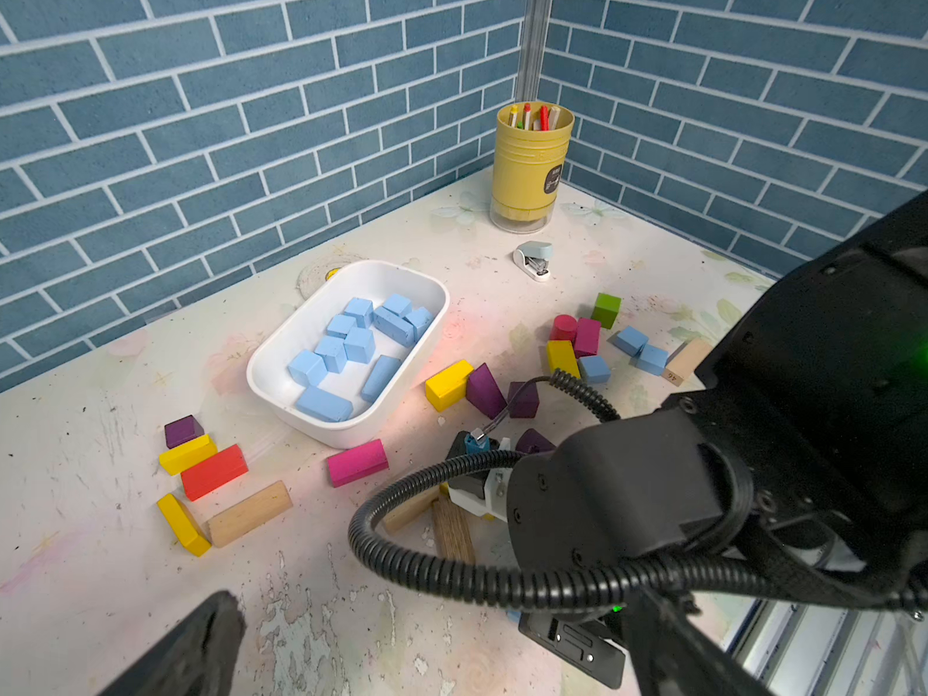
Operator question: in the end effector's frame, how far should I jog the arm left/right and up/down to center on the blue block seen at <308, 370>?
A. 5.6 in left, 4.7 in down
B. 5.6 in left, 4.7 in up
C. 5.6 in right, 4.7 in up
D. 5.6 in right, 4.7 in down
A
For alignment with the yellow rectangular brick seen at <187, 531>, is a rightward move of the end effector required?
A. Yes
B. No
B
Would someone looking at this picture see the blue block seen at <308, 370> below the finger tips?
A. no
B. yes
A
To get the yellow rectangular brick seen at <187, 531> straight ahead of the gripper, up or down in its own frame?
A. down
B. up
A
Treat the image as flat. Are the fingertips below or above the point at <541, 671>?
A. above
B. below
A
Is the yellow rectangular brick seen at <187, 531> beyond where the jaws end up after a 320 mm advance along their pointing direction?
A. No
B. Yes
A
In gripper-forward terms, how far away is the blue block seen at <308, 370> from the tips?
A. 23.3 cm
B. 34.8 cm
B
